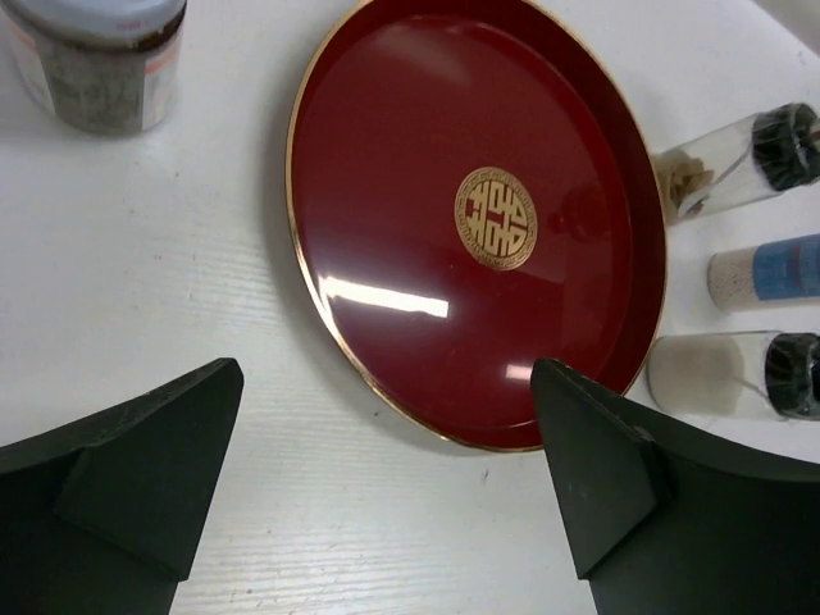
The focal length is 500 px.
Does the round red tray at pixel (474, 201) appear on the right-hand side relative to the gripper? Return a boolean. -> True
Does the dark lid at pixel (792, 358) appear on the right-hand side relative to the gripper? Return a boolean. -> True
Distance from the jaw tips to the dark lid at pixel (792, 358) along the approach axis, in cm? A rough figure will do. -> 10 cm
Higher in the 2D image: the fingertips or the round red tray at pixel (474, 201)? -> The round red tray at pixel (474, 201)
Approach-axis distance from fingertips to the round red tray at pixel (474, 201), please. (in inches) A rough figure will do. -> 7 in
